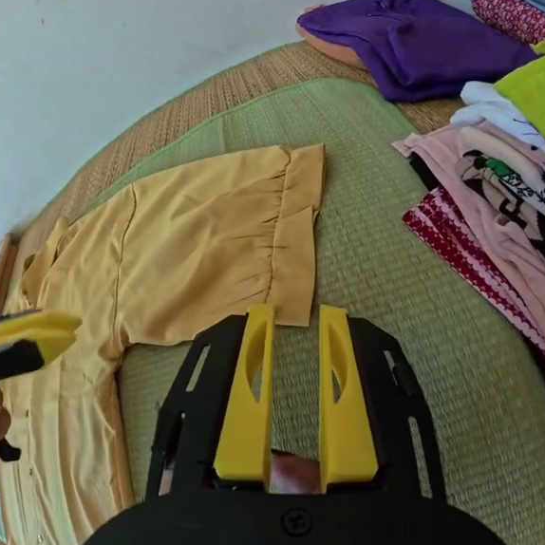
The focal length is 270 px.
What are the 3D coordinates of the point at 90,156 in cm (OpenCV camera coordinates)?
(-49.5, -33.2, 61.2)

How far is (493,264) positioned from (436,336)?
0.06 m

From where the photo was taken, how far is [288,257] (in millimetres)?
214

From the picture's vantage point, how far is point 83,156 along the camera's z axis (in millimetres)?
605

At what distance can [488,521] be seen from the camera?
3.05 inches

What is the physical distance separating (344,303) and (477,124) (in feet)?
0.49

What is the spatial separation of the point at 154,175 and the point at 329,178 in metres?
0.28

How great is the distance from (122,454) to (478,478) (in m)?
0.29

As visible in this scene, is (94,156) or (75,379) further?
(94,156)

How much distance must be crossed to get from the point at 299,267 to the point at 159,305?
0.470ft

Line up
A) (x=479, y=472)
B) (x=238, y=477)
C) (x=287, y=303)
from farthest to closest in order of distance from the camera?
(x=287, y=303)
(x=479, y=472)
(x=238, y=477)

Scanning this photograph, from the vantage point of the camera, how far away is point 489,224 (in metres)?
0.13

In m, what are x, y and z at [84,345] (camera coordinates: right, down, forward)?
(-0.243, 0.082, 0.286)

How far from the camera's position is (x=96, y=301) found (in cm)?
31.1

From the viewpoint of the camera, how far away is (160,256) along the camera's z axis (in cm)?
28.7

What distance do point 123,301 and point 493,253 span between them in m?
0.35

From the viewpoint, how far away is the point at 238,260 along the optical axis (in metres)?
0.23

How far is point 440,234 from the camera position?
170 millimetres

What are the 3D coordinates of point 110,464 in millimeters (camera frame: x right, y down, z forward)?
(-160, 171, 183)

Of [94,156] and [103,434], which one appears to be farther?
[94,156]

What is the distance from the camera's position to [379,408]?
6.5 cm

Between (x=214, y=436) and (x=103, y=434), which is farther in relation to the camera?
(x=103, y=434)

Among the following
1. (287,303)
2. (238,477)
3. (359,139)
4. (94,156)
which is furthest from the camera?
(94,156)
